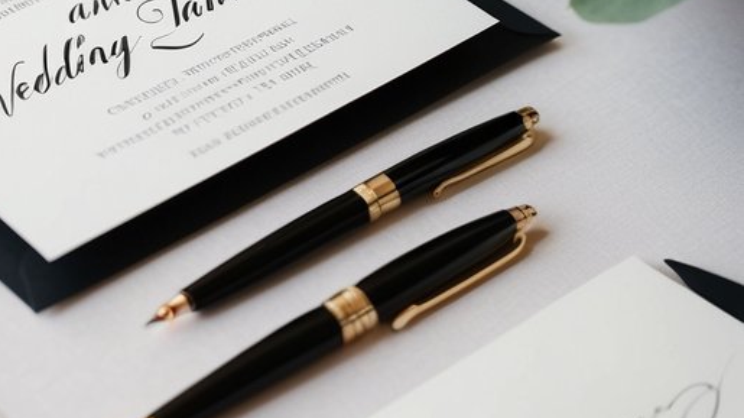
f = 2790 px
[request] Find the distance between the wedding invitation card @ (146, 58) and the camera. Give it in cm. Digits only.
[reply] 76.7
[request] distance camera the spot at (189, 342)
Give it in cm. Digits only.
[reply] 68.5
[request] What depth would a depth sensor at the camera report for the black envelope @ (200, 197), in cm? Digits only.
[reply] 72.2
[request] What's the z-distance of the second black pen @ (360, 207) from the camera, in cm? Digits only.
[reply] 71.1
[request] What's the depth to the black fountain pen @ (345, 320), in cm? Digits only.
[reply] 68.2
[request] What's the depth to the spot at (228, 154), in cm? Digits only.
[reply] 73.2
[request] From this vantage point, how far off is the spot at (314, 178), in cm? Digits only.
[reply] 73.1
